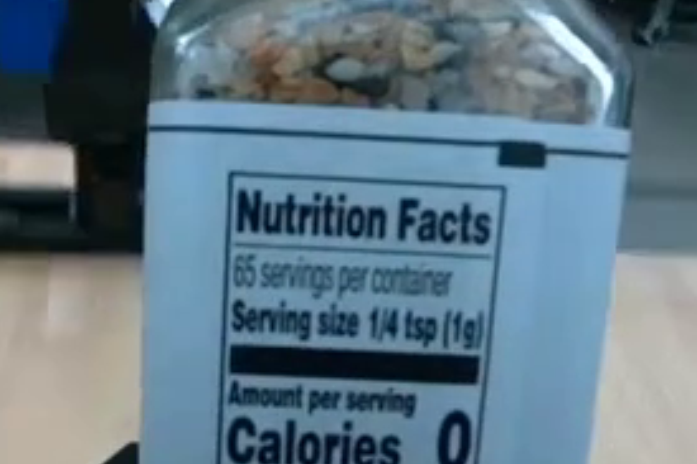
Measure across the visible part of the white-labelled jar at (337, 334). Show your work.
True size ≈ 4.1 cm
Endpoints: (146, 331), (597, 339)
Apparent size = sqrt((597 - 146)^2 + (339 - 331)^2) = 451 px
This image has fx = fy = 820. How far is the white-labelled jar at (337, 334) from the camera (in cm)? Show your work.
Distance from the camera = focal length * true size / apparent size = 820 * 4.1 / 451 = 7.5 cm
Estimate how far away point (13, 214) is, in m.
0.62
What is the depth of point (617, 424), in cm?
29.8
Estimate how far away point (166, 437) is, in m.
0.08
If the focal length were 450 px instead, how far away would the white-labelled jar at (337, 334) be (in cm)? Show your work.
Distance from the camera = focal length * true size / apparent size = 450 * 4.1 / 451 = 4.1 cm
